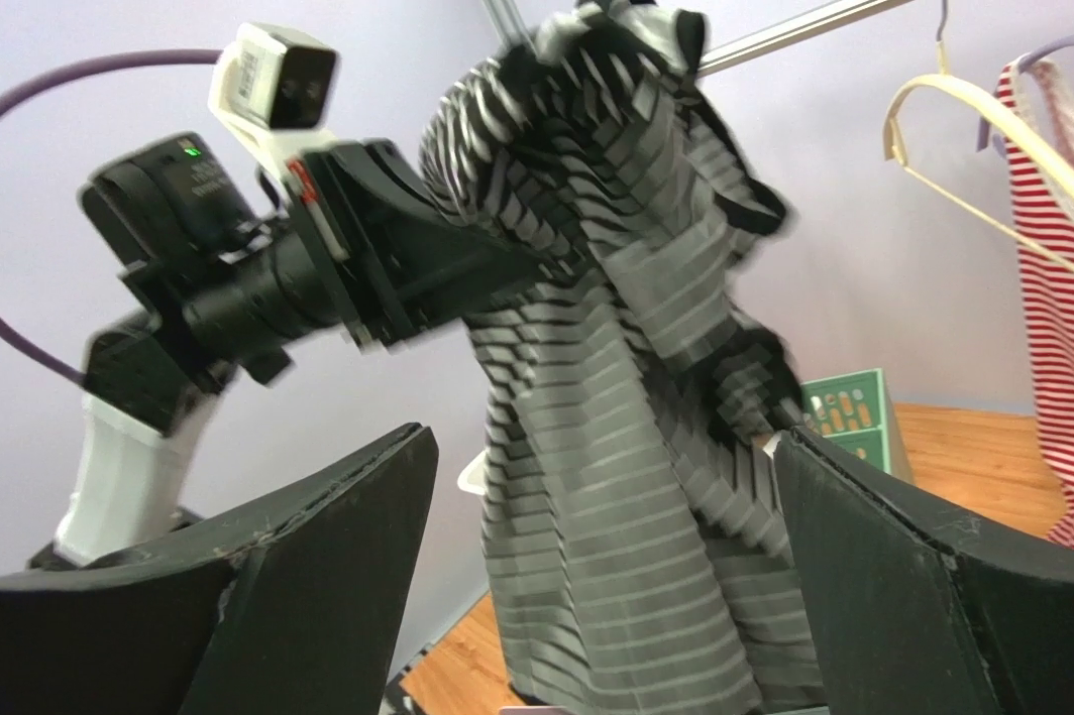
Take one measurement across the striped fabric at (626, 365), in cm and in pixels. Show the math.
Physical size ≈ 14.3 cm
Edge pixels: (490, 388), (778, 341)
Size in the image = √((778 − 490)² + (388 − 341)²) = 292 px
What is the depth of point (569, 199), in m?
0.29
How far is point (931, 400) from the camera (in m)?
0.91
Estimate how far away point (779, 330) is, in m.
1.03
